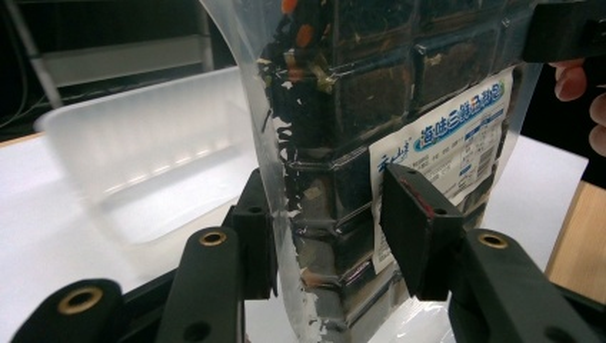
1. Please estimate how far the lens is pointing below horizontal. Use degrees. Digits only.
38
